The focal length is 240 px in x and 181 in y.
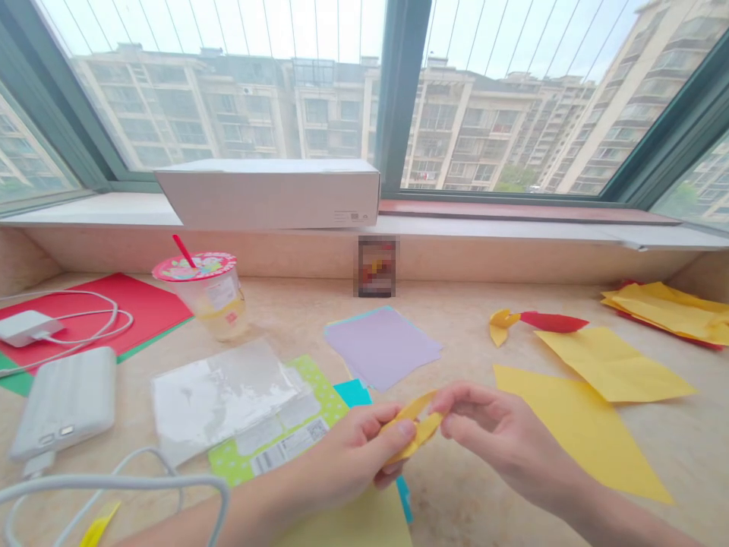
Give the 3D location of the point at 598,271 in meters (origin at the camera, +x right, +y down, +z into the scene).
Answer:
(0.570, -0.009, 0.579)

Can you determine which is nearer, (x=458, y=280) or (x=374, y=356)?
(x=374, y=356)

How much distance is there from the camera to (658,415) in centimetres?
31.4

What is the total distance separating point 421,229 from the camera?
529mm

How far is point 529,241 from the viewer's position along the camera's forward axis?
1.722 feet

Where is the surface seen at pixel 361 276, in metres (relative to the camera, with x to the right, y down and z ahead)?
(-0.006, 0.007, 0.535)

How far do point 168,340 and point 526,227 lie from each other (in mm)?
759

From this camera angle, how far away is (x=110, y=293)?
50.6cm

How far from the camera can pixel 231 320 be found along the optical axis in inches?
15.05

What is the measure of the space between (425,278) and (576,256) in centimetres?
34.8

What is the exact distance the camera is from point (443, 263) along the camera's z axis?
22.26 inches

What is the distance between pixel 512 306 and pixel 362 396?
0.396 m

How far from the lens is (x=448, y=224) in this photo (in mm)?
553

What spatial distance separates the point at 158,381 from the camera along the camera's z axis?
1.066 feet

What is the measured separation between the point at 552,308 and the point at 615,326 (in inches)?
4.08

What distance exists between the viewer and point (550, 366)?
0.372 metres

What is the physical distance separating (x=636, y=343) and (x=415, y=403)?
467mm

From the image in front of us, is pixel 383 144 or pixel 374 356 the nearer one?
pixel 374 356

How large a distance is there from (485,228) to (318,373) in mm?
509

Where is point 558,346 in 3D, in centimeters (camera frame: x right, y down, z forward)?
(33.0, 16.4, 40.9)
